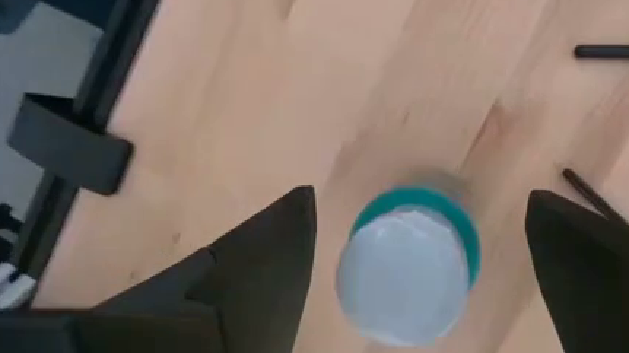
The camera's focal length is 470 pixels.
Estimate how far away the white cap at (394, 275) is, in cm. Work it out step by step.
True span ~ 2.6 cm
Endpoints: (337, 275), (469, 275)
Apparent span = 469 - 337 = 132 px
Distance = focal length * true span / apparent span = 470 * 2.6 / 132 = 9.3 cm
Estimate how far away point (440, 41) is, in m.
0.189
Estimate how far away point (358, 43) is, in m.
0.194
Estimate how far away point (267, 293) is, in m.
0.077
